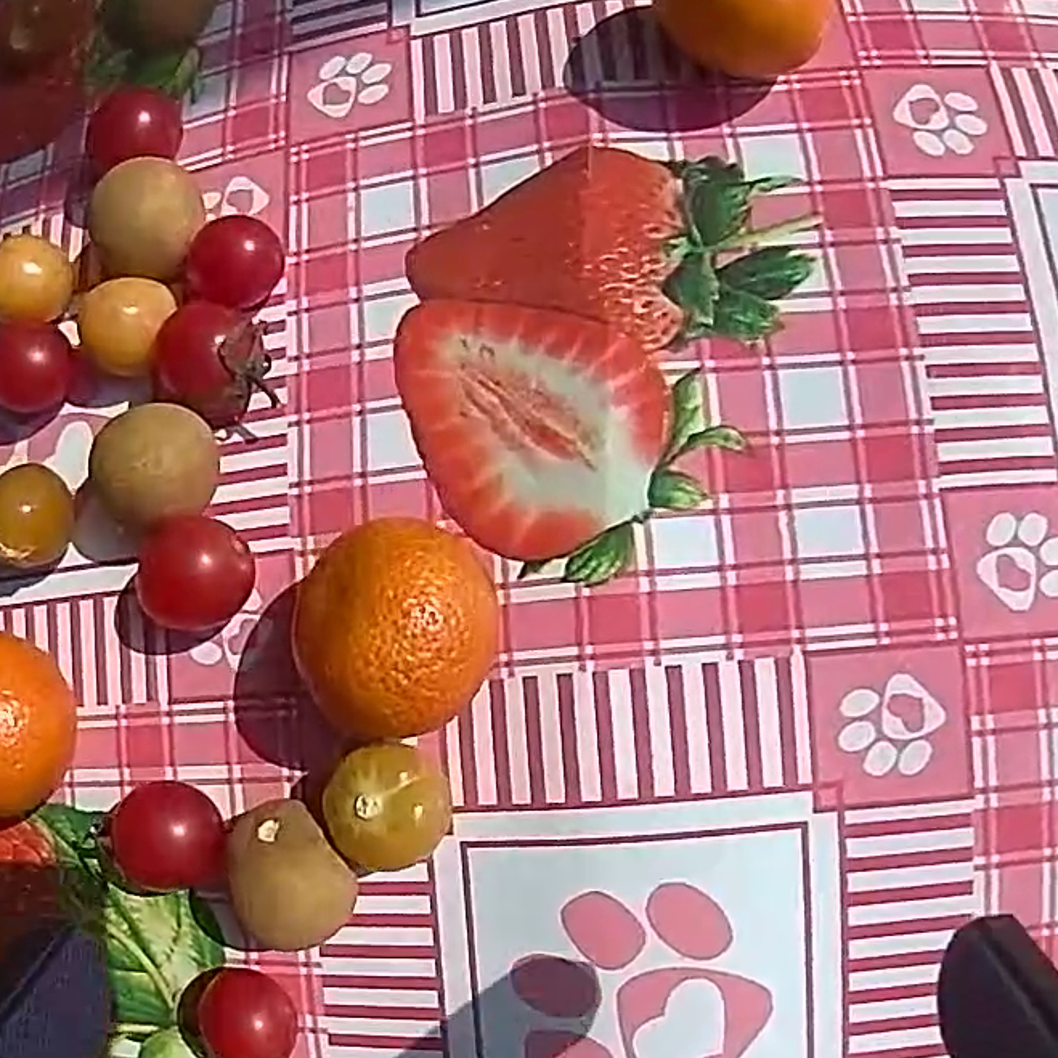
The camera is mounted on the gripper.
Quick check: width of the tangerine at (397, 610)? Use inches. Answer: 1.4 inches.
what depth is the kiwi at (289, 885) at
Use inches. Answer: 6.7 inches.
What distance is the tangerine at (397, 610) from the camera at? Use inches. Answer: 6.2 inches.
